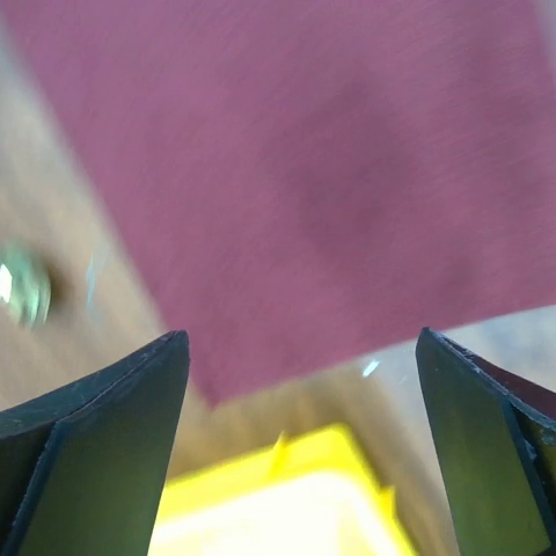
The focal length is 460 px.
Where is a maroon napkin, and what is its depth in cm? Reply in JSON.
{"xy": [328, 178], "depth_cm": 23.8}
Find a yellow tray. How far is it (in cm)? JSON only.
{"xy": [305, 495], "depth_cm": 22.5}
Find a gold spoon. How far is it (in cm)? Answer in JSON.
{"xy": [22, 289], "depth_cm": 26.8}
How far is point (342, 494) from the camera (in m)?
0.22
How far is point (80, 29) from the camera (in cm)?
23.1
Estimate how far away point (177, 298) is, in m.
0.27
